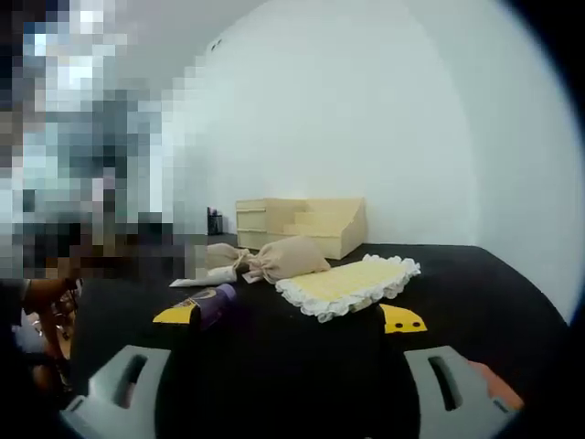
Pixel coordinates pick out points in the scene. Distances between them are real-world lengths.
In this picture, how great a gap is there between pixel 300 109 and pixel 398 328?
79.0 centimetres

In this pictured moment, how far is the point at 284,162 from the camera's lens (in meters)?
0.74

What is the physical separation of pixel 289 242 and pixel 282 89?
74.8 centimetres

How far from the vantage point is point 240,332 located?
0.527 feet

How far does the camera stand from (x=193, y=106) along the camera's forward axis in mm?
1194

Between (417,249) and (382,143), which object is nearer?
(417,249)

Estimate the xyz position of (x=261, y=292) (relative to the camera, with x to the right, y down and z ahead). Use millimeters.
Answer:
(-41, 105, 261)

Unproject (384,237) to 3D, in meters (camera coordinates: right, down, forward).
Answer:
(0.293, 0.057, 0.555)

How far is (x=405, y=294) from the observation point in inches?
8.30

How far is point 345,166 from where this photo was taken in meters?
0.61

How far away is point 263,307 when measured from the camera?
216mm

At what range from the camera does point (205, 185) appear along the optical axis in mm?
1079

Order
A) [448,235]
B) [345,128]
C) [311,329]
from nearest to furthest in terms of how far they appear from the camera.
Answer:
1. [311,329]
2. [448,235]
3. [345,128]

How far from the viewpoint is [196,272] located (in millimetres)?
285

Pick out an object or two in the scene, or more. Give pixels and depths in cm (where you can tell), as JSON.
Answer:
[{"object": "yellow lace-edged mat", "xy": [352, 281]}, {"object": "purple bottle", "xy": [213, 303], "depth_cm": 17.1}, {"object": "tan drawstring pouch", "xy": [281, 261], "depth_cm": 28.6}]

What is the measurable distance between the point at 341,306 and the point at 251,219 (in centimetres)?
43.3

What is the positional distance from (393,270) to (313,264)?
123 mm

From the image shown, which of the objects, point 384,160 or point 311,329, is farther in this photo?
point 384,160
